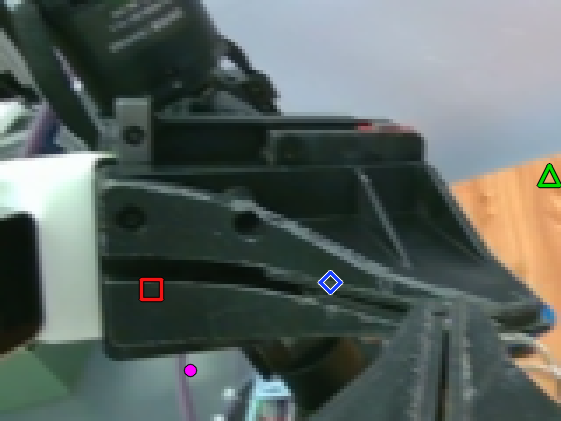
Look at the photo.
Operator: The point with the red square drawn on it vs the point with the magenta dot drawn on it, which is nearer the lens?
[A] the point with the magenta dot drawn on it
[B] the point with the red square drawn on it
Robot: [B]
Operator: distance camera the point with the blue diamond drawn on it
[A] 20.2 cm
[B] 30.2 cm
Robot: [A]
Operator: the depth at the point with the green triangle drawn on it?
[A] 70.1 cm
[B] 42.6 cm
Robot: [A]
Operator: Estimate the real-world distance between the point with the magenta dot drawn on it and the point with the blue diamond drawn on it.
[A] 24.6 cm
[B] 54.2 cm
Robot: [B]
